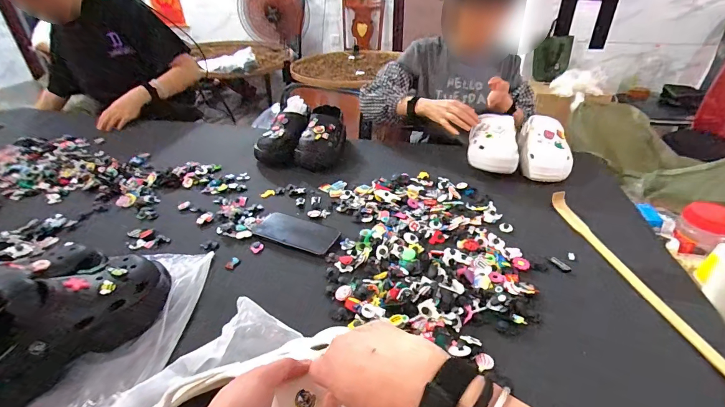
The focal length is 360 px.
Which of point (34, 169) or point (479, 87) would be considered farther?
point (479, 87)

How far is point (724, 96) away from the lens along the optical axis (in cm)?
200.6

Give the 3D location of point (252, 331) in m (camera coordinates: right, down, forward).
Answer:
(-0.131, 0.154, 0.442)

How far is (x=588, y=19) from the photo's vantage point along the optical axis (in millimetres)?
2328

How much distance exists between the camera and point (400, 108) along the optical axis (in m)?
1.03

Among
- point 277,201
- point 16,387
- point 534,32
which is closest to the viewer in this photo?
point 16,387

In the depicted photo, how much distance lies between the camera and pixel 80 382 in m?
0.47

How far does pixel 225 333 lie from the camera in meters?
0.45

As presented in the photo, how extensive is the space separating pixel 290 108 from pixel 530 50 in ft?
7.01

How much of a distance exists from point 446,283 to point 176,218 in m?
0.55

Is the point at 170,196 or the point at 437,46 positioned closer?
the point at 170,196

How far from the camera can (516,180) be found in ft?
2.88

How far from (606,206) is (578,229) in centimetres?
13.7

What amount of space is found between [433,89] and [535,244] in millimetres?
658

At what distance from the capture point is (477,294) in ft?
1.82

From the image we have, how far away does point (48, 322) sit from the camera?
45.1cm

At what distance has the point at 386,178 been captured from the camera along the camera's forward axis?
0.87 meters

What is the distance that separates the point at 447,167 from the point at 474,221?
0.25 metres

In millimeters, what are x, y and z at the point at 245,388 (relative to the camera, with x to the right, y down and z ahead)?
(-99, 157, 312)

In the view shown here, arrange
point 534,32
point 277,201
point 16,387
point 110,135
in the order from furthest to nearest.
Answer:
point 534,32
point 110,135
point 277,201
point 16,387

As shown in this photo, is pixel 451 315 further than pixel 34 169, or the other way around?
pixel 34 169

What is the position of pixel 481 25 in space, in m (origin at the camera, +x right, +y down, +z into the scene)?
(0.360, -0.537, 1.096)

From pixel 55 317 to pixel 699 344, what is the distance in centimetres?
82.6
